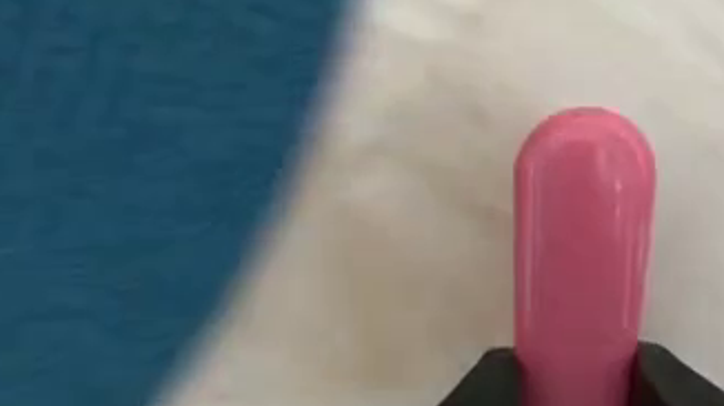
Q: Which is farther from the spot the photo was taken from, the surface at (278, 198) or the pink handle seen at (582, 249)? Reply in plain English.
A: The more distant is the surface at (278, 198).
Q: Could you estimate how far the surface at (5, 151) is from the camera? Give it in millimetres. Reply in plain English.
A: 123 mm, roughly.
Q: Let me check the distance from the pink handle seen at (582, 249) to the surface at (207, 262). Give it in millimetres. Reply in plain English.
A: Roughly 60 mm in a straight line.
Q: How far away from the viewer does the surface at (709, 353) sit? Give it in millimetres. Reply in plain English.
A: The camera is 115 mm from the surface at (709, 353).
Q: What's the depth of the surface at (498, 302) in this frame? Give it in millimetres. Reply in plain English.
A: Around 119 mm.
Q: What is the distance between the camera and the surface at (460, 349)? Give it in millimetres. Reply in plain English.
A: Maybe 120 mm.
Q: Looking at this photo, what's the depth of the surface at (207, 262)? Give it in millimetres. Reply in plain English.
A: 120 mm or so.
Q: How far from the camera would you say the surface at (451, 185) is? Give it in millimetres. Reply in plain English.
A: I'd say 118 mm.
